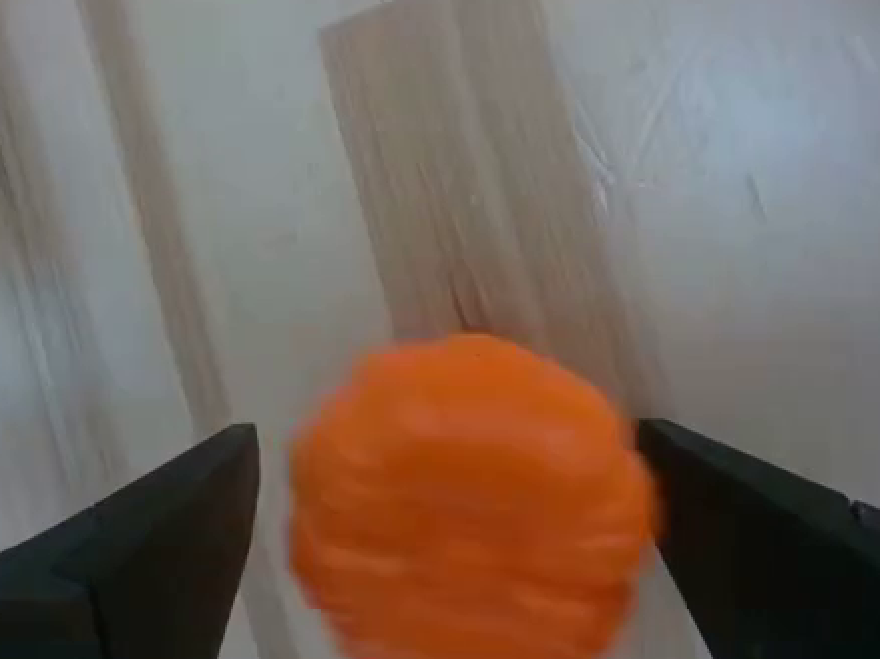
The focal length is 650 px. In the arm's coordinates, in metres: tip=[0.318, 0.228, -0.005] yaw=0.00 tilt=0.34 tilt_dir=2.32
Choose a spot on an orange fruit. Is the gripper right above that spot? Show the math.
Orange fruit: pixel (468, 506)
Where the gripper would land: (450, 445)
Offset right in the image: about 0.006 m
Offset up in the image: about 0.000 m
Image right, in the arm's axes = (cos(yaw), sin(yaw)) = (cos(0.00), sin(0.00)) = (1.000, 0.000)
Image up, in the arm's axes = (-sin(yaw), cos(yaw)) = (0.000, 1.000)
Move = offset right * image right + offset up * image up = 0.006 * (1.000, 0.000) + 0.000 * (0.000, 1.000) = (0.006, 0.000) m
Goal = tip + move = (0.318, 0.228) + (0.006, 0.000) = (0.324, 0.228) m
Length of the move = sqrt(0.006^2 + 0.000^2) = 0.006 m
Lined up (within 0.02 m)? 0.006 < 0.02, so yes
